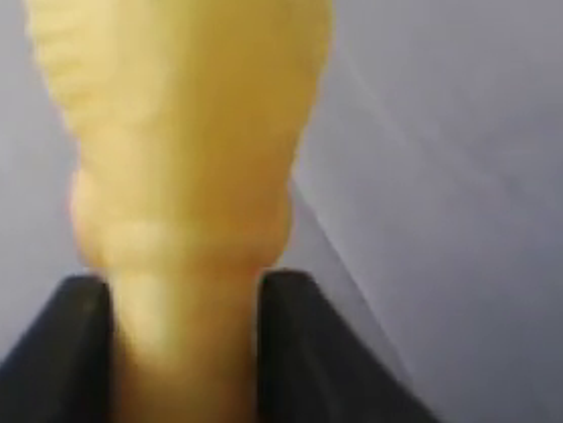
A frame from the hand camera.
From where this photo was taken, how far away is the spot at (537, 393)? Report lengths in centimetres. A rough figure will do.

That's 49 centimetres.

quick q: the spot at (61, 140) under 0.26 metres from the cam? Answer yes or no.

No.

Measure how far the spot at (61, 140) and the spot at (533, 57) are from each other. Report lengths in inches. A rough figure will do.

Somewhere around 7 inches.

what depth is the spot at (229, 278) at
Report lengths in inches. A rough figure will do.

Depth: 4 inches.

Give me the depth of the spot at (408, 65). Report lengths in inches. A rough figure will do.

That's 14 inches.

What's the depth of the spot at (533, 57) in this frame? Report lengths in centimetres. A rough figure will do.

Around 35 centimetres.

